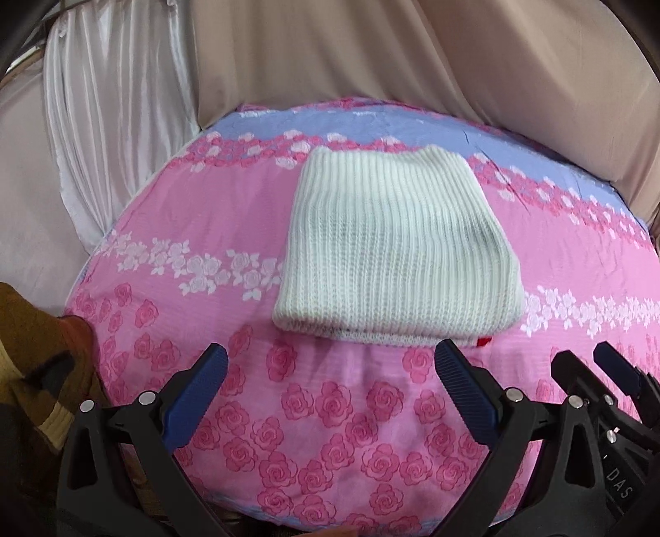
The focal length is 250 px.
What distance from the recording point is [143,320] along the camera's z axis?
0.20 meters

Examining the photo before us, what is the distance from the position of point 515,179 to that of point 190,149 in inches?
24.58

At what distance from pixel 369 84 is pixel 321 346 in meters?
0.59

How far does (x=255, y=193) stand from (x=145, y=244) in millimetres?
163

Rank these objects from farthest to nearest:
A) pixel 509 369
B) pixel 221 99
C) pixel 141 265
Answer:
1. pixel 221 99
2. pixel 141 265
3. pixel 509 369

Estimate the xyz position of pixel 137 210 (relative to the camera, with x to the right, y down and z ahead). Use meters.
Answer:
(-0.303, -0.092, 0.307)

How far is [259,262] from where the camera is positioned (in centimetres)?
24.2

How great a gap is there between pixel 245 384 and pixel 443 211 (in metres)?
0.22

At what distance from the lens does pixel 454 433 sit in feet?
0.48

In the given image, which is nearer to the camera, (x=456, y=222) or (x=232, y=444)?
(x=232, y=444)

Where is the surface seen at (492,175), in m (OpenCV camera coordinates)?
(0.284, -0.163, 0.356)

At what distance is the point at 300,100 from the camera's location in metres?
0.53

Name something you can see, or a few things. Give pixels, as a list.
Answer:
- white satin curtain (111, 103)
- lilac band (330, 417)

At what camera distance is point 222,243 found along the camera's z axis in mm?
259

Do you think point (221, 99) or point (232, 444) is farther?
point (221, 99)

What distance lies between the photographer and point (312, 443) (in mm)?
149

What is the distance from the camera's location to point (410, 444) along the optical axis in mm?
146

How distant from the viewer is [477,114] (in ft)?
1.58
